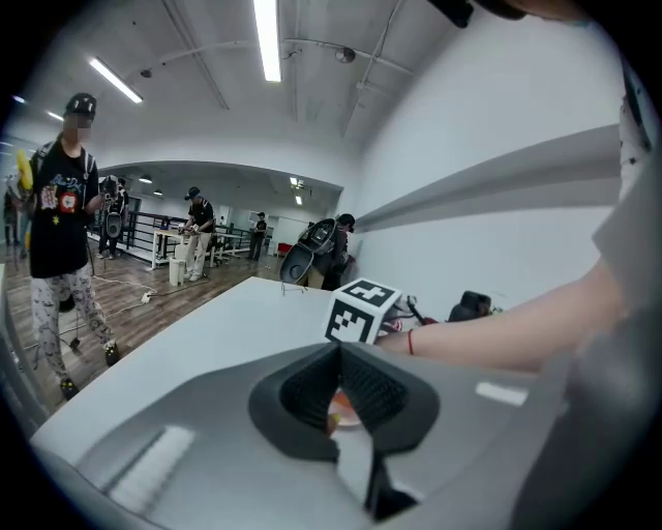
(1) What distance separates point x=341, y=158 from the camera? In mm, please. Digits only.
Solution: 2339
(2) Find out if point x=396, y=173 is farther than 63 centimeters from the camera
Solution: Yep.
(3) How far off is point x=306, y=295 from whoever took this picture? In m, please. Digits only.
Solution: 0.742
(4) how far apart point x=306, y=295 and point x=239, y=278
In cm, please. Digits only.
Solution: 255.6
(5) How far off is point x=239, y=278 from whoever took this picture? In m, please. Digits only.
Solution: 2.696
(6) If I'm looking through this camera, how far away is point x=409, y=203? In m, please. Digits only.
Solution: 1.080
